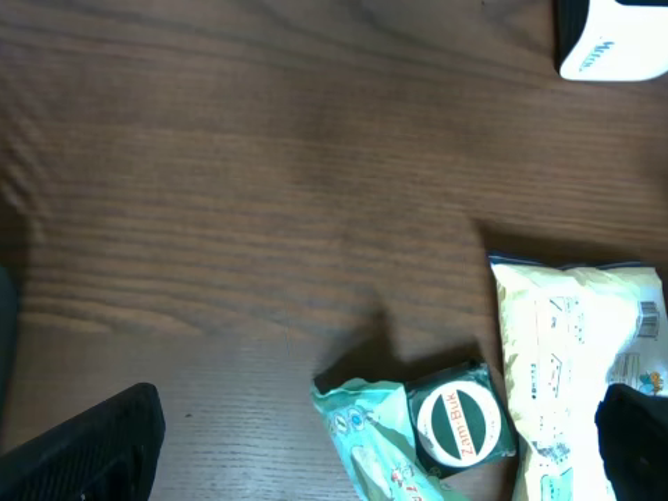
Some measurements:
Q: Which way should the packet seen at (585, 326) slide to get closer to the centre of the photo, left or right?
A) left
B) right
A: A) left
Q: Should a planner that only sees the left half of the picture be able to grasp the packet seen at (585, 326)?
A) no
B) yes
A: A) no
